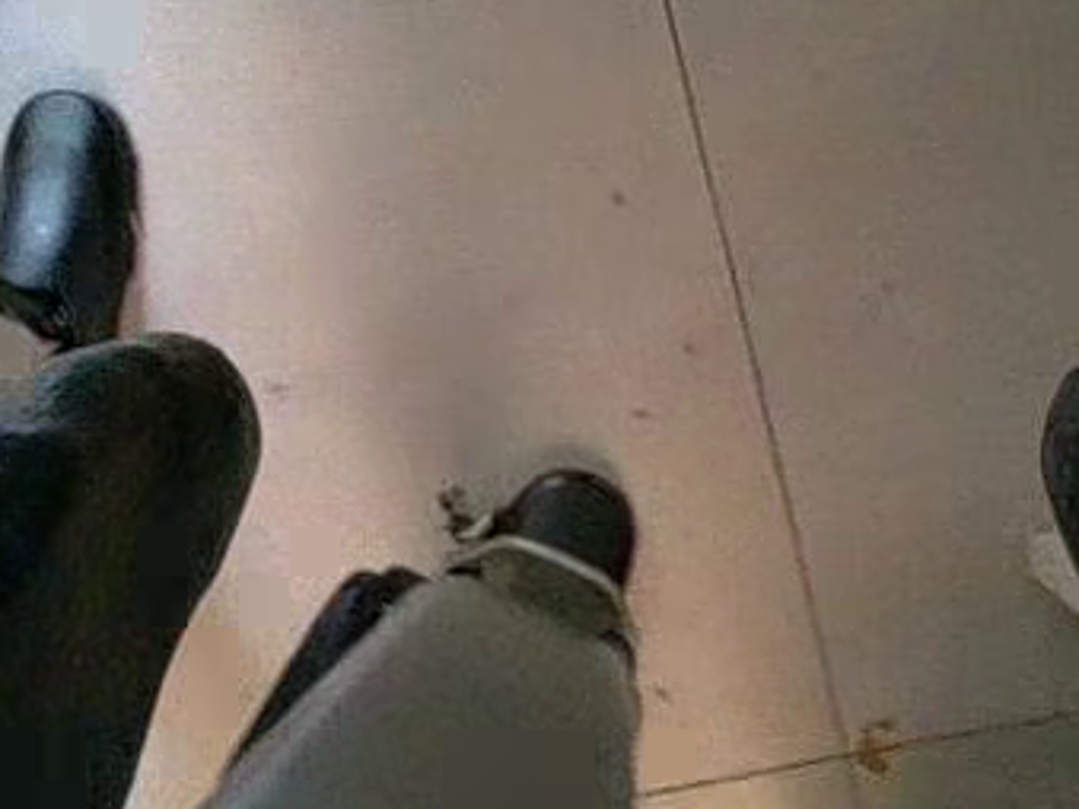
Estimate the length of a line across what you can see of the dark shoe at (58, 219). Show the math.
Real span: about 6.3 cm
Endpoints: (0, 213), (136, 228)
Span in the image = sqrt((136 - 0)^2 + (228 - 213)^2) = 137 px
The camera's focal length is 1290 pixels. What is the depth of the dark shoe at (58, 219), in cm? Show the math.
Depth = focal length * real span / span in the image = 1290 * 6.3 / 137 = 59.3 cm
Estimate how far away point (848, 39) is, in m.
0.587
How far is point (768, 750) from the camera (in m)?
0.611
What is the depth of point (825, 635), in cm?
60.2
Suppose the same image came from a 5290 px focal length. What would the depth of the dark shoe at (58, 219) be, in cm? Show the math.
Depth = focal length * real span / span in the image = 5290 * 6.3 / 137 = 243.3 cm
